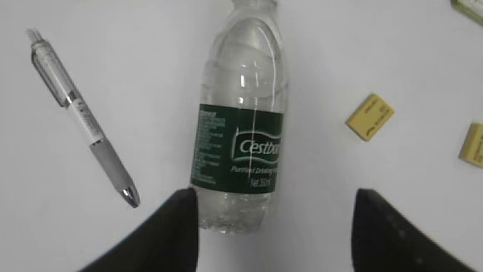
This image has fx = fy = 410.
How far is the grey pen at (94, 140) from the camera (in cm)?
29.1
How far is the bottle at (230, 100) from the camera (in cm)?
27.0
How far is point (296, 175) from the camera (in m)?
0.313
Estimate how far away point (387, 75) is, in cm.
32.2
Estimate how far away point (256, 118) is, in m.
0.254
